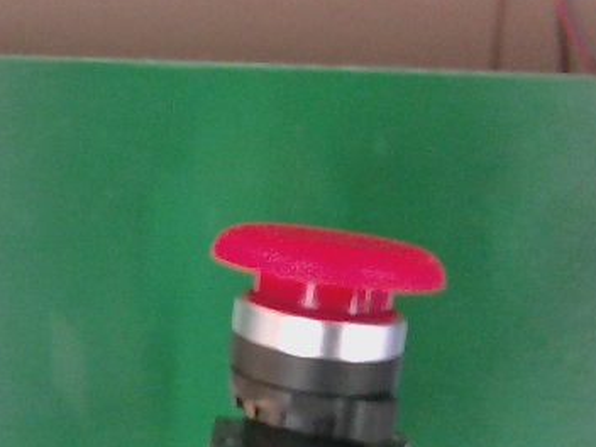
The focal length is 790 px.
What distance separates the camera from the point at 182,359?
7.45 inches

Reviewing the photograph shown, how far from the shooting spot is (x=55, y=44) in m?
0.245

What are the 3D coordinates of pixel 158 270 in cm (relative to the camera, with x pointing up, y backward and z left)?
(-1.1, -18.7, 3.4)

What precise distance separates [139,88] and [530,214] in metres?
0.100

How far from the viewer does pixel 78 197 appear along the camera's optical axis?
0.183 meters

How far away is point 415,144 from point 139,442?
99 millimetres

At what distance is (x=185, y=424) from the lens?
190mm

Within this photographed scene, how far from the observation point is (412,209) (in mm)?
196

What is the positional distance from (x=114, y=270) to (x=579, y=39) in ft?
0.570

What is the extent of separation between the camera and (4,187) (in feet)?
0.591

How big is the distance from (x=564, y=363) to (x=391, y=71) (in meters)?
0.085

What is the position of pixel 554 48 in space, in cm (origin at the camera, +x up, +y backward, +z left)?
(5.6, -27.0, -8.2)

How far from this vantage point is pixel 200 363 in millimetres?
190

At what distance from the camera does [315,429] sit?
134 mm

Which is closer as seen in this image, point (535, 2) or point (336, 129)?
point (336, 129)

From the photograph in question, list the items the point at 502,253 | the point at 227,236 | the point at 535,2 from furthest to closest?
the point at 535,2 → the point at 502,253 → the point at 227,236

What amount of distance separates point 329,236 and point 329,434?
0.035 metres

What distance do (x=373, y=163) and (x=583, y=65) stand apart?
114mm

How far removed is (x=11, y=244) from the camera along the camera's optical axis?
18.1 cm

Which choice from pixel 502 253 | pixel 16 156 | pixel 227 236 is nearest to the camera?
pixel 227 236

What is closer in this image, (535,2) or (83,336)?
(83,336)

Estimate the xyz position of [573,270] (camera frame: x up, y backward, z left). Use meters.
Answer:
(-0.012, -0.204, -0.068)
